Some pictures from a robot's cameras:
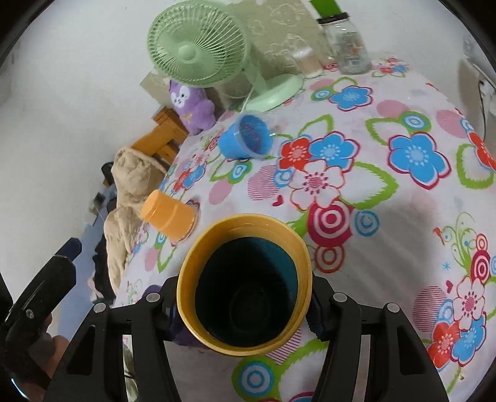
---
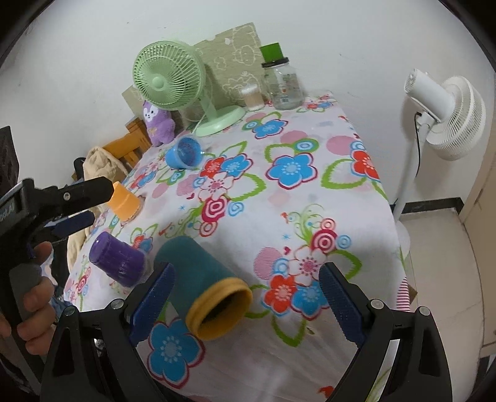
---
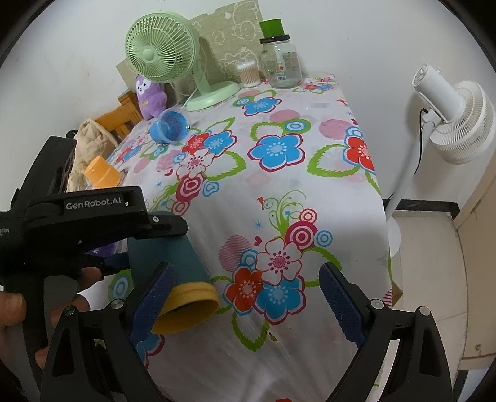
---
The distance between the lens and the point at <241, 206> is 215 mm.
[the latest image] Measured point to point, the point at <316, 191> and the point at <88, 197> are 202 mm apart.
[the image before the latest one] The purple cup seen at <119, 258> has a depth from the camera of 220 mm.
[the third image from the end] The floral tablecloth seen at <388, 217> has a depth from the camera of 141 mm.
